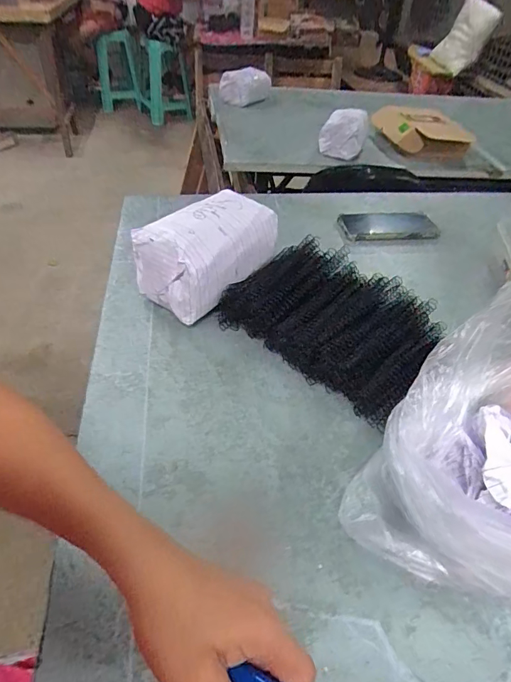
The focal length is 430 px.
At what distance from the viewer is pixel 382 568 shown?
35.6cm

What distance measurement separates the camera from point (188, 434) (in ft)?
1.44

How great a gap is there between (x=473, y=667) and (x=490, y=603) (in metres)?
0.05

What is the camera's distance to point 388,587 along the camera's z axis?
13.60 inches

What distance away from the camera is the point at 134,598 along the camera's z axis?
0.23 m

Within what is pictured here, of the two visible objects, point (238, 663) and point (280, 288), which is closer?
point (238, 663)

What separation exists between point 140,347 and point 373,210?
1.825 feet

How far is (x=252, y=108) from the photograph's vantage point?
194.9cm

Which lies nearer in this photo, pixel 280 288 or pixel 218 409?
pixel 218 409

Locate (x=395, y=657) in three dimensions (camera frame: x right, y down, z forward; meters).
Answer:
(0.101, 0.228, 0.310)

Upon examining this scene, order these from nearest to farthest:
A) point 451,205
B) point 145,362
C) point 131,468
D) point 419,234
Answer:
point 131,468, point 145,362, point 419,234, point 451,205

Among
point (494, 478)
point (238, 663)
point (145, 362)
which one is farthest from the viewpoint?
point (145, 362)

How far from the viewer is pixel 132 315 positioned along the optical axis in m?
0.57

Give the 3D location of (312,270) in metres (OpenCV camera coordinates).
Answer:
(0.075, -0.093, 0.564)

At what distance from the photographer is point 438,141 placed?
4.895ft

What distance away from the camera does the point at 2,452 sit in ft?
0.89

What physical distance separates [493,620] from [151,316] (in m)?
0.47

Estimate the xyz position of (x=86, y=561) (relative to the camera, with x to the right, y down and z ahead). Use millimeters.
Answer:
(-135, 176, 343)

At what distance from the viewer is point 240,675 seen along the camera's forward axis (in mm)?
221

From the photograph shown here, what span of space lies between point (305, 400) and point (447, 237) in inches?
20.39

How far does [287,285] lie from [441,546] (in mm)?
337

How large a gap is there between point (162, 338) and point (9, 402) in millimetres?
247

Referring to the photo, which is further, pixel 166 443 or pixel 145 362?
pixel 145 362
